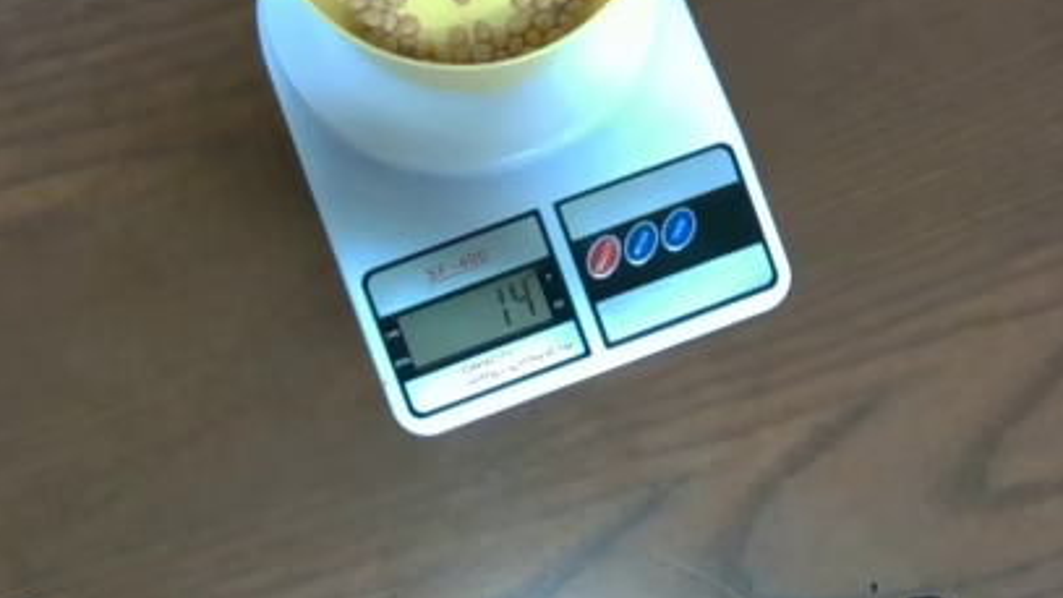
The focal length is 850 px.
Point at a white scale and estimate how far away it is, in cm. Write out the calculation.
Location: (547, 212)
Opposite edges: (317, 201), (705, 60)
Apparent size = √((705 − 317)² + (201 − 60)²) = 413 px
Actual size ≈ 14.9 cm
Distance from the camera = focal length × actual size ÷ apparent size = 850 × 14.9 ÷ 413 = 30.7 cm
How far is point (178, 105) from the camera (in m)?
0.33
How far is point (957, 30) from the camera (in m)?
0.33
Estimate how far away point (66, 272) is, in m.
0.33
